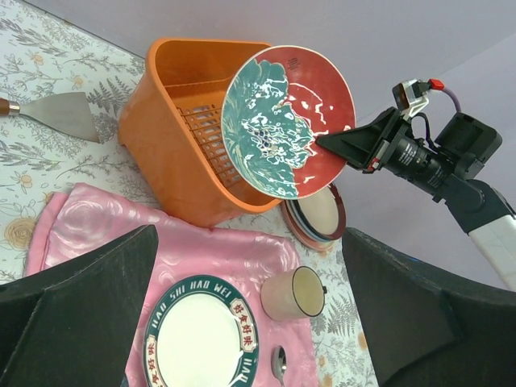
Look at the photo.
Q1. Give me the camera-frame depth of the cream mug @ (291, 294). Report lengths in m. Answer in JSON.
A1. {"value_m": 0.531}

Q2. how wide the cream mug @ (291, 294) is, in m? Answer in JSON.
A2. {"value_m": 0.083}

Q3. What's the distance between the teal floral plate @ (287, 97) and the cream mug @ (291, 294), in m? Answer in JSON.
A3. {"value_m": 0.318}

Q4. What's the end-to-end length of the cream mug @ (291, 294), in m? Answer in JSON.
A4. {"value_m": 0.121}

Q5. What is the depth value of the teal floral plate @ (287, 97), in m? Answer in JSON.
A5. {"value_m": 0.461}

